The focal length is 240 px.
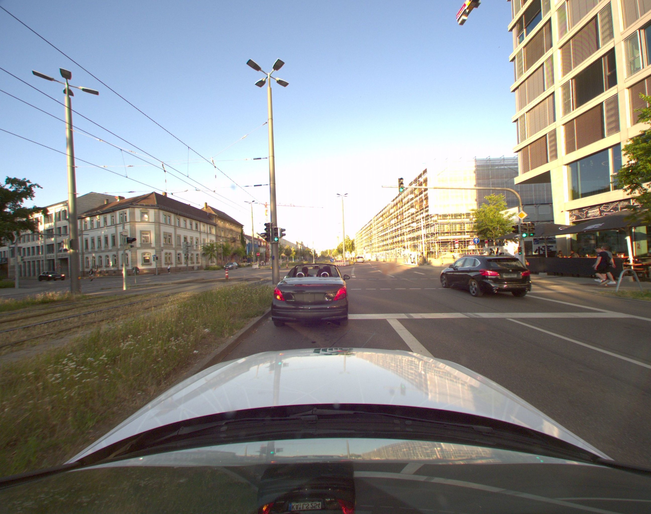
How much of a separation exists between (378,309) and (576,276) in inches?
547

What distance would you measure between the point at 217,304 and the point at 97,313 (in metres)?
4.04

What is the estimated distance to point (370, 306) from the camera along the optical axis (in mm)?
7517

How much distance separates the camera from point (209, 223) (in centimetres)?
6363

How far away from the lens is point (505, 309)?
22.5ft

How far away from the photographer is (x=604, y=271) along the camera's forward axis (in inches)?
424

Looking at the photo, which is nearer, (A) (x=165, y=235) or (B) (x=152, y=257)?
(B) (x=152, y=257)

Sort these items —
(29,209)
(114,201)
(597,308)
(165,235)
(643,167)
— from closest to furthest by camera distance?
(597,308) < (643,167) < (29,209) < (165,235) < (114,201)

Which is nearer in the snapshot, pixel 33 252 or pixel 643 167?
pixel 643 167

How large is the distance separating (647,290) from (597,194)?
12.9 meters

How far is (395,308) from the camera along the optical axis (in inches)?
278

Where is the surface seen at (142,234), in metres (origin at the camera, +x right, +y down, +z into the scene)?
(-33.48, -3.81, 43.50)

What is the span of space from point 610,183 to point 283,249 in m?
53.7

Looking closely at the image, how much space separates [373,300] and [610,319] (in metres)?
5.74

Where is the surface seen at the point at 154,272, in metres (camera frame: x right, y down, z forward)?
(-31.73, 3.08, 43.99)

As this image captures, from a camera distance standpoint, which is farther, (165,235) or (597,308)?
(165,235)

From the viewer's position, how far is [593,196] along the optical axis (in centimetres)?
1763

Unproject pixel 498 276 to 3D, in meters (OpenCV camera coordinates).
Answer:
(5.61, 0.70, 8.10)

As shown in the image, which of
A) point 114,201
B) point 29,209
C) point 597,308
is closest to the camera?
point 597,308

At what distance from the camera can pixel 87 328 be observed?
17.6 ft

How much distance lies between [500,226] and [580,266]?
1001 cm

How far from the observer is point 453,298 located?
28.9 feet

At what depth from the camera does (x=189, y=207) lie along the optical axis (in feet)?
201
